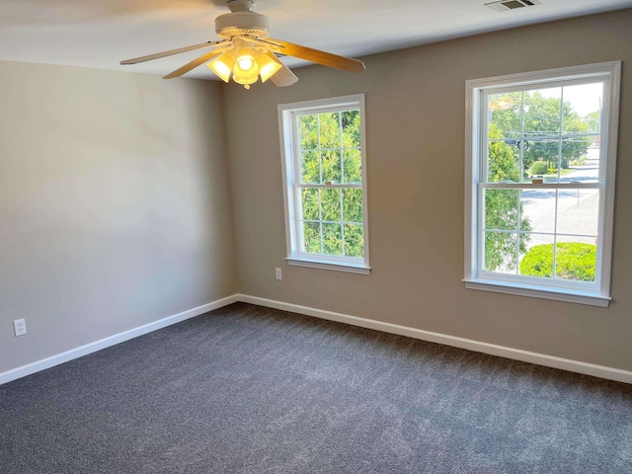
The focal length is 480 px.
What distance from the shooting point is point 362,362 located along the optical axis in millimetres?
3539

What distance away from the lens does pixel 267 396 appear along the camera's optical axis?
10.2 feet

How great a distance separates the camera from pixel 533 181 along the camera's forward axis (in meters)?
3.31

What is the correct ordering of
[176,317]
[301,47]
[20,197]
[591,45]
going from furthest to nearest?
[176,317] > [20,197] > [591,45] > [301,47]

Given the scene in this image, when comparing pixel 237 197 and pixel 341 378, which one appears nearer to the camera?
pixel 341 378

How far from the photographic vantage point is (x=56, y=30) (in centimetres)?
262

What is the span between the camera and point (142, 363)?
3.69 m

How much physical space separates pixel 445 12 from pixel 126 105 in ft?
8.96

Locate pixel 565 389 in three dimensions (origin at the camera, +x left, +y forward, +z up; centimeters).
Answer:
(-158, 302, -97)

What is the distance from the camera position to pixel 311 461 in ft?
8.01

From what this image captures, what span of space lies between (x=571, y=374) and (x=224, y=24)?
303cm

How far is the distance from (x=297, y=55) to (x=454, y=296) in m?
2.26

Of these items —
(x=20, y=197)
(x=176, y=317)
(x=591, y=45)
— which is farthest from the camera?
(x=176, y=317)

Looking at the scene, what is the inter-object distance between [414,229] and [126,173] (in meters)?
2.48

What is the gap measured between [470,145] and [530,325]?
4.43 feet

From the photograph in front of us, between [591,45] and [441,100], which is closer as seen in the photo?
[591,45]

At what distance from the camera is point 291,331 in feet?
13.8

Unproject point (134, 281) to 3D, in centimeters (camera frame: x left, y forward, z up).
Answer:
(161, 424, -40)

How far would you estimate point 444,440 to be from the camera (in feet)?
8.40

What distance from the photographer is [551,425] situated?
8.72 ft

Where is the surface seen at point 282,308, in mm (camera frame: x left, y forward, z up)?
(333, 4801, -721)

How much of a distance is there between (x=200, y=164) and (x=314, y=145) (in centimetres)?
116

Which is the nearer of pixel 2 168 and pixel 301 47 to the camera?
pixel 301 47
